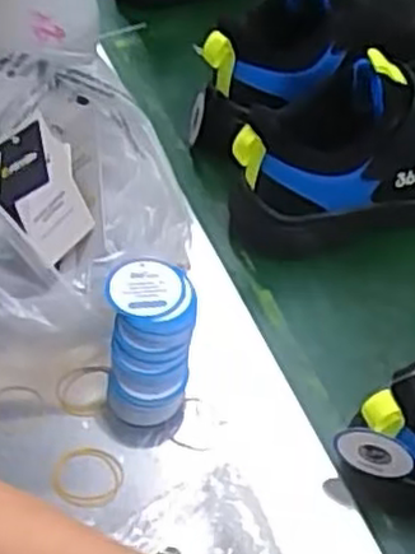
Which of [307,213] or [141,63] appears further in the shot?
[141,63]

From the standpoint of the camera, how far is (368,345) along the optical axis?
0.638 metres

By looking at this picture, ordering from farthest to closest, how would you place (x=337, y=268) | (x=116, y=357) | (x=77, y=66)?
(x=337, y=268) → (x=77, y=66) → (x=116, y=357)

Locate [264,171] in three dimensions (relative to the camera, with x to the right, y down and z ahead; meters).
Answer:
(0.041, -0.077, 0.642)

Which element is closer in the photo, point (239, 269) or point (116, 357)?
point (116, 357)

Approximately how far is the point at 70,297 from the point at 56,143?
128 millimetres

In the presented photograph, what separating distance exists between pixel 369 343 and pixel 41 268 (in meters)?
0.247

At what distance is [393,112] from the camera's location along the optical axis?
64.2 cm

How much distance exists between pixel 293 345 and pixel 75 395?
0.530 ft

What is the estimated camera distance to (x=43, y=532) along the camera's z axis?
0.364 m

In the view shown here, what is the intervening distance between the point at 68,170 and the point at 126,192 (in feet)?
0.160

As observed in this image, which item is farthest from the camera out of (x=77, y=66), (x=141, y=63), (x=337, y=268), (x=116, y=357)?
(x=141, y=63)

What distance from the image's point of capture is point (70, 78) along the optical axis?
611 millimetres

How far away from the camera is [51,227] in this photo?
0.600m

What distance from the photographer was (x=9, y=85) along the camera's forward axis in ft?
2.078

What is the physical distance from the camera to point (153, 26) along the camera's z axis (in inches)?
35.81

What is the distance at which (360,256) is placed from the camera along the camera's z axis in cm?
69.3

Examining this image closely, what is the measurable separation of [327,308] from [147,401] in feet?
0.605

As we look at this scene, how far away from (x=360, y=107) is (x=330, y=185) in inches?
3.12

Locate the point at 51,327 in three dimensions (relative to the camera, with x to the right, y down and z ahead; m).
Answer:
(-0.100, 0.033, 0.551)

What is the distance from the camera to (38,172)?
0.610m

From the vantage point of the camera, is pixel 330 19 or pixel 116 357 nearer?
pixel 116 357

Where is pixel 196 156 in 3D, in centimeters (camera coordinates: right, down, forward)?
(-1.0, -10.4, 75.6)
